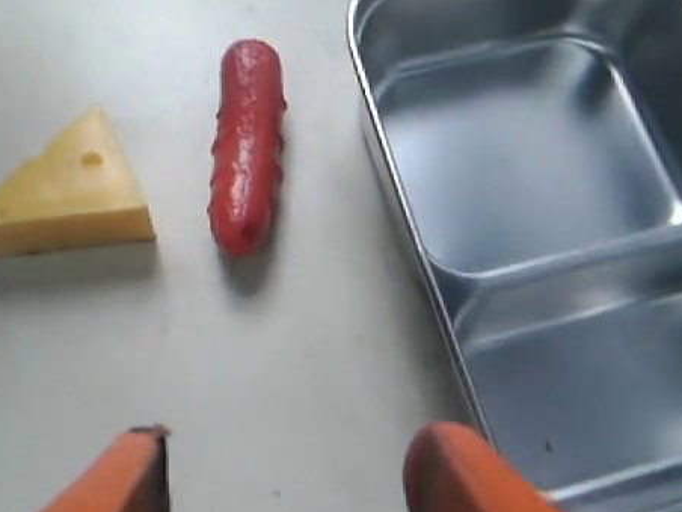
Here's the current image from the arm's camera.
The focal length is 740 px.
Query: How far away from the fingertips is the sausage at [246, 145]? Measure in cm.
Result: 20.4
